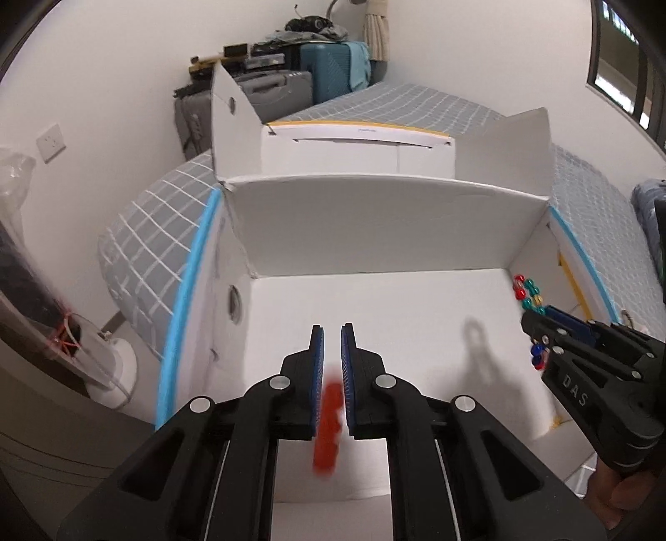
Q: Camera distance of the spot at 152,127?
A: 580 mm
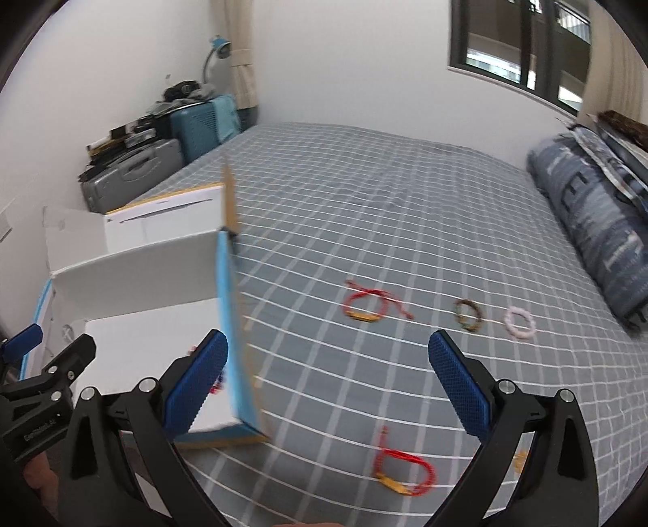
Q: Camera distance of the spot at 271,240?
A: 487 mm
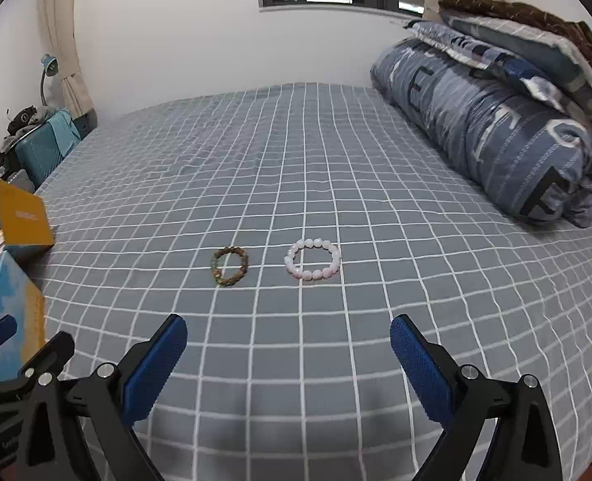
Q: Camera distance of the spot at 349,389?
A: 201 mm
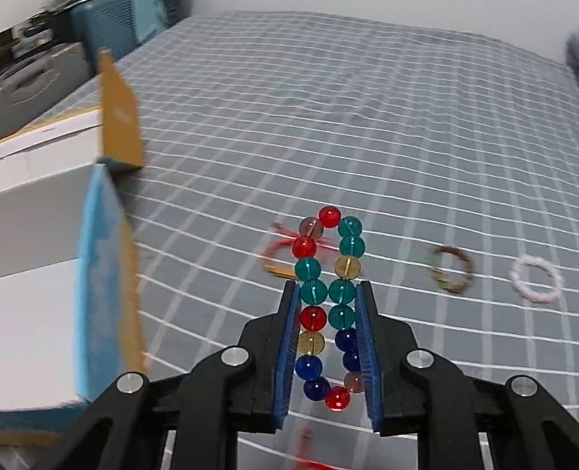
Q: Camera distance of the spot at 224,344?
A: 297 mm
